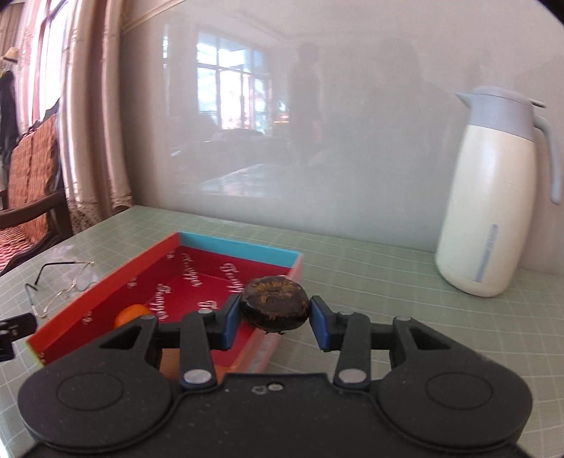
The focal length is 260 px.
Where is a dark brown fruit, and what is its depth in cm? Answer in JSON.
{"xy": [275, 304], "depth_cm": 12.2}
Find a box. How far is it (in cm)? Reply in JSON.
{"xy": [189, 272], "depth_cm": 33.0}
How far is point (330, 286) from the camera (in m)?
0.307
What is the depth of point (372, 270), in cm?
33.4
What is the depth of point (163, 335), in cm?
8.3
